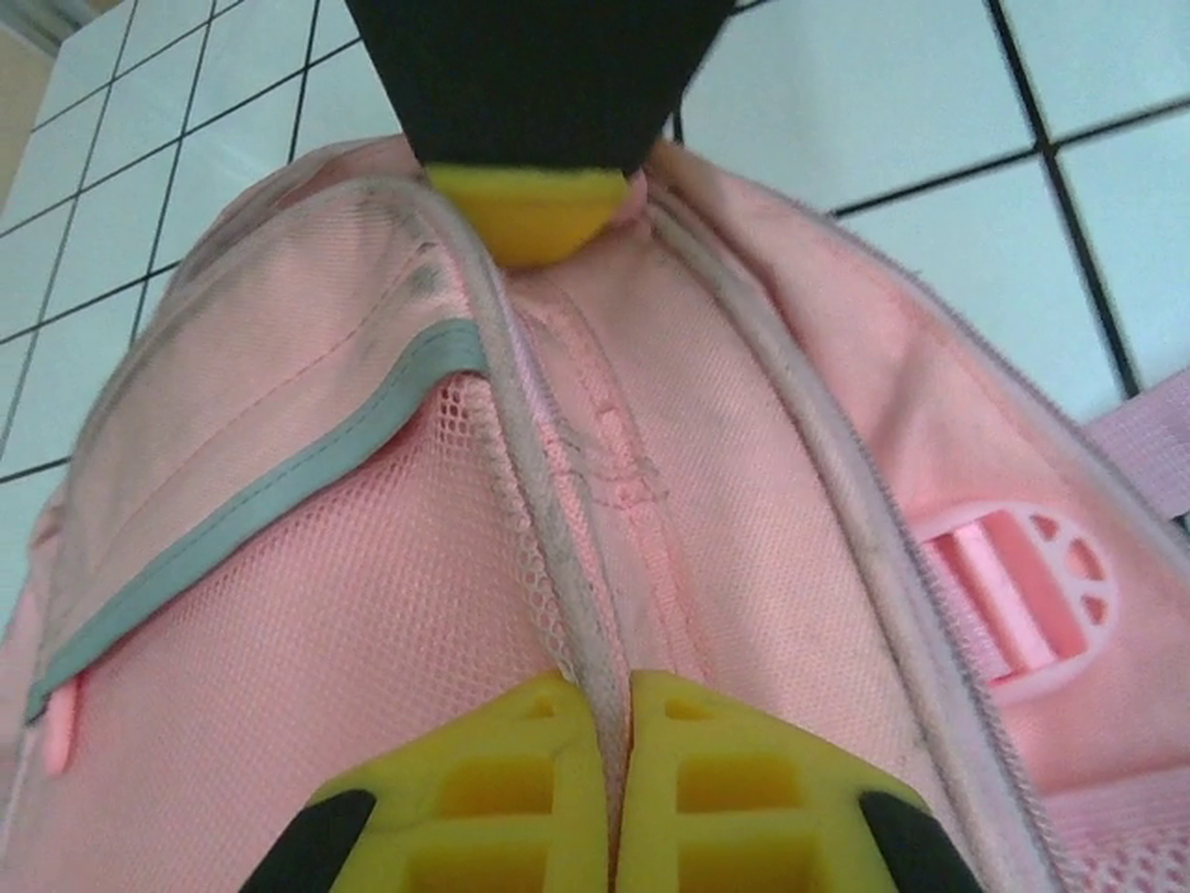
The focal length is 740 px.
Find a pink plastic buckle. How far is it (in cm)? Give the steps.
Pixel: (1027, 575)
Edge pixels: (993, 502), (1069, 680)
Size in the image = √((1069 - 993)² + (680 - 502)²) = 194 px
Real size ≈ 3.6 cm
Distance from the camera = focal length × real size / size in the image = 740 × 3.6 / 194 = 13.7 cm
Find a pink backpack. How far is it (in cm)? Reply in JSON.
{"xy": [391, 479], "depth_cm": 12.0}
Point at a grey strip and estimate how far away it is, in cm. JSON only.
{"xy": [449, 348], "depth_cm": 11.0}
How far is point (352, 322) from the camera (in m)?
0.132
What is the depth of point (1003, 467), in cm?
15.0
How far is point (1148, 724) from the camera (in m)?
0.134
